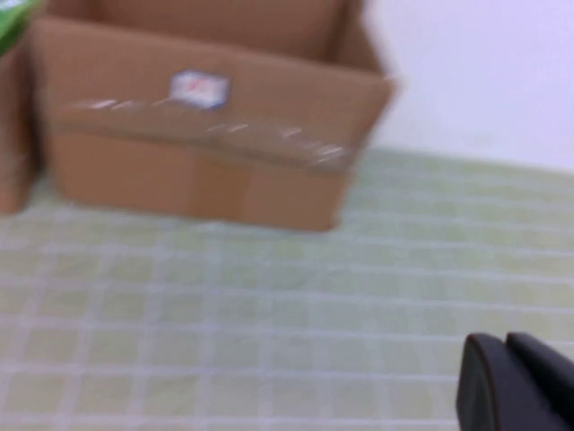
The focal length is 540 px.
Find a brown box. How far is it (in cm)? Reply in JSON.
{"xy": [221, 109], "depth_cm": 45.6}
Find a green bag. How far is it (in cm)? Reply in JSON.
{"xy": [14, 15], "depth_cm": 45.6}
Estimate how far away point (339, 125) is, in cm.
46.9
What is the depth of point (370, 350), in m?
0.487
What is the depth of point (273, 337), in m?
0.477
